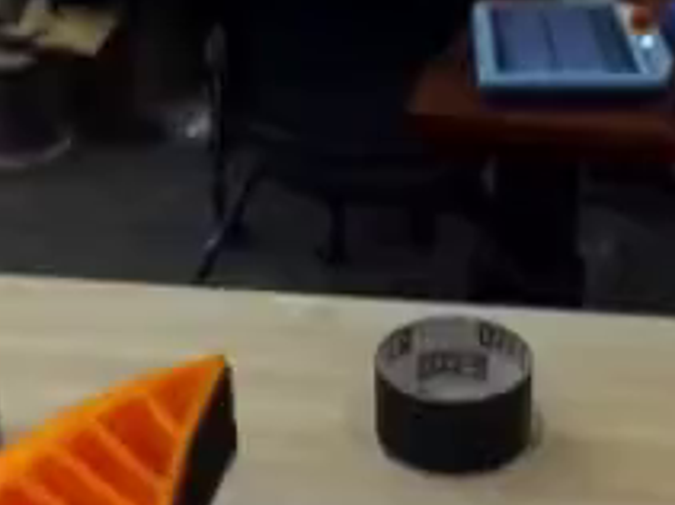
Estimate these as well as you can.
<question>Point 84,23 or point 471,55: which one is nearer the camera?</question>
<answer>point 471,55</answer>
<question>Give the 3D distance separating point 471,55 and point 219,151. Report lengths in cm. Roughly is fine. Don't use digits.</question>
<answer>one hundred fifty-eight centimetres</answer>
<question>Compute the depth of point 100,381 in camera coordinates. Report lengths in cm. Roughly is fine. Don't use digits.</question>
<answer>seventy centimetres</answer>
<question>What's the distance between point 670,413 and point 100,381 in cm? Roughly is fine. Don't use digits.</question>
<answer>thirty-three centimetres</answer>
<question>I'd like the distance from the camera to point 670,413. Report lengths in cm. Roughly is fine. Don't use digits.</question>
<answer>sixty-four centimetres</answer>
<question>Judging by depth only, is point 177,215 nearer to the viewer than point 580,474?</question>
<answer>no</answer>
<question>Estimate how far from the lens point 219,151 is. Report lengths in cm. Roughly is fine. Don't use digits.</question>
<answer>two hundred ninety-nine centimetres</answer>
